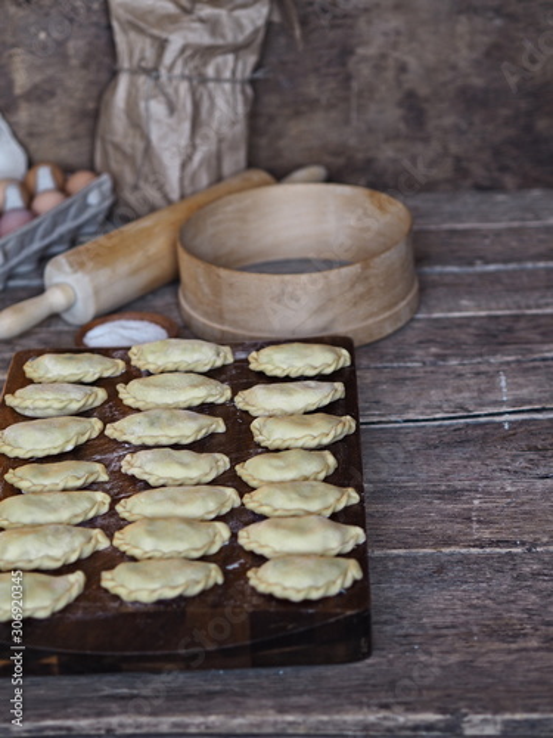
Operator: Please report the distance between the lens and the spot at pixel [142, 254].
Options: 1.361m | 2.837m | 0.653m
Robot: 1.361m
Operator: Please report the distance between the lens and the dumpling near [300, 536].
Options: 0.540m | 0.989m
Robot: 0.989m
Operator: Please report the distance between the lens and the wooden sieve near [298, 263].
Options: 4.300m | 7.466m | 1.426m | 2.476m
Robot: 1.426m
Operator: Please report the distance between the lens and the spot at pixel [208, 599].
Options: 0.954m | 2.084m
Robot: 0.954m
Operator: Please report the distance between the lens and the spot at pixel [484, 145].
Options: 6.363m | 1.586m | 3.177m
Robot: 1.586m
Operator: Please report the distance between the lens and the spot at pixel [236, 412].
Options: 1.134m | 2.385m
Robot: 1.134m
